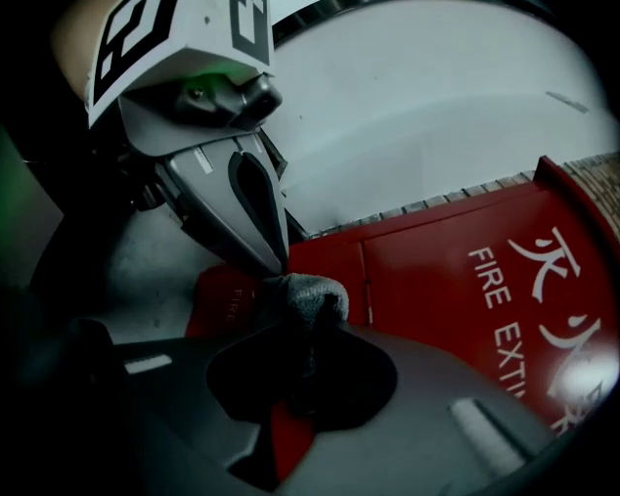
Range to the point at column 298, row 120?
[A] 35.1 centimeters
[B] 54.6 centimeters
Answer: [A] 35.1 centimeters
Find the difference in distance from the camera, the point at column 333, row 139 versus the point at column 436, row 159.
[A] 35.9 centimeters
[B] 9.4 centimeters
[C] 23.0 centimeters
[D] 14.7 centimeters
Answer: [D] 14.7 centimeters
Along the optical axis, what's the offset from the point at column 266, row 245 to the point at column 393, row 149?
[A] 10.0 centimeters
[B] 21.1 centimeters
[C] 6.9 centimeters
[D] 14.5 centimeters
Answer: [D] 14.5 centimeters
